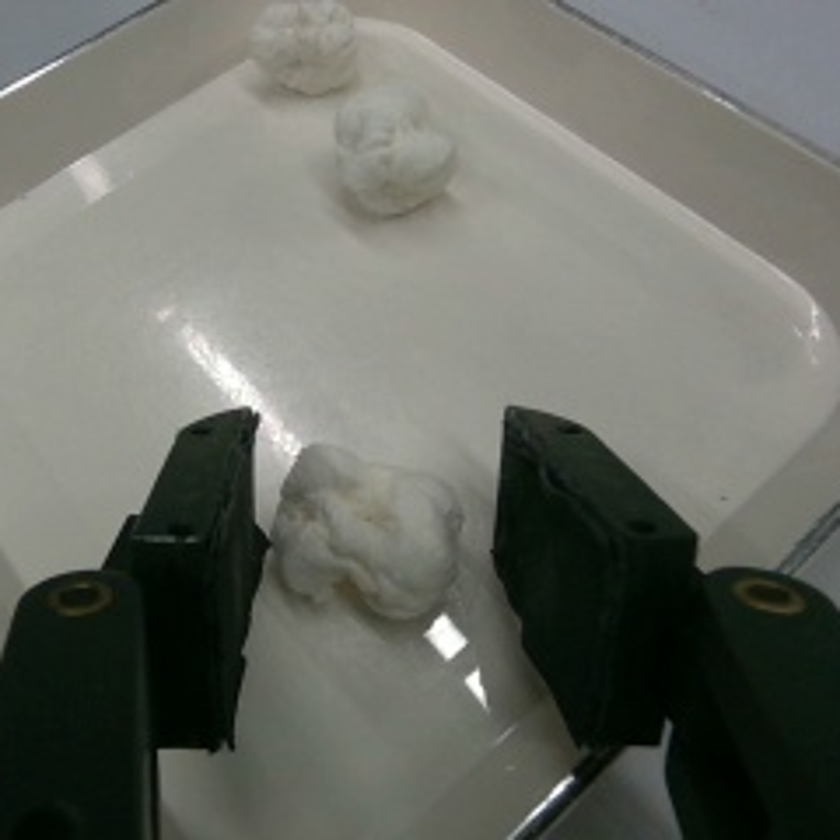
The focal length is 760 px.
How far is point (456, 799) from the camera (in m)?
0.09
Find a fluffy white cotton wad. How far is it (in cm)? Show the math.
Position in the image: (369, 519)
Edges: (276, 507), (456, 565)
Size in the image = sqrt((456 - 276)^2 + (565 - 507)^2) = 189 px
Actual size ≈ 2.6 cm
Depth = focal length * actual size / size in the image = 760 * 2.6 / 189 = 10.5 cm
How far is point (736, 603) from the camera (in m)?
0.06
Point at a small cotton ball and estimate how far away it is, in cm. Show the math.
Position in the image: (393, 152)
Edges: (354, 97), (423, 201)
Size in the image = sqrt((423 - 354)^2 + (201 - 97)^2) = 125 px
Actual size ≈ 2.2 cm
Depth = focal length * actual size / size in the image = 760 * 2.2 / 125 = 13.4 cm
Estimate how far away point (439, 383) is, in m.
0.12
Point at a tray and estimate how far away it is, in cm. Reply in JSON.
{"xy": [99, 271], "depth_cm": 14.4}
